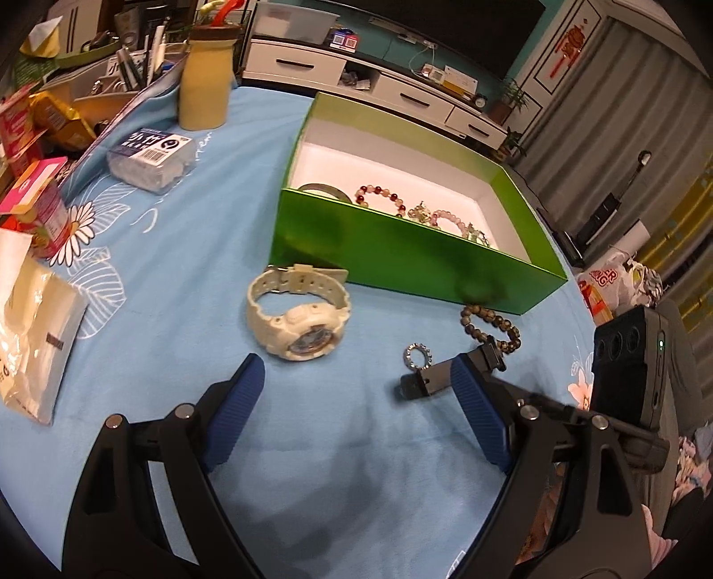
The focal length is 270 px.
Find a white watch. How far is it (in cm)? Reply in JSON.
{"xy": [308, 330], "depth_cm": 14.1}
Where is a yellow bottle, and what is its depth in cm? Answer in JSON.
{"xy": [206, 79], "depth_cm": 21.9}
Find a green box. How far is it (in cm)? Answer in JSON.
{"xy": [350, 143], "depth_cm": 31.5}
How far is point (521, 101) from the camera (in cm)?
171.7
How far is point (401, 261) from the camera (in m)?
0.194
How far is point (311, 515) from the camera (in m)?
0.113
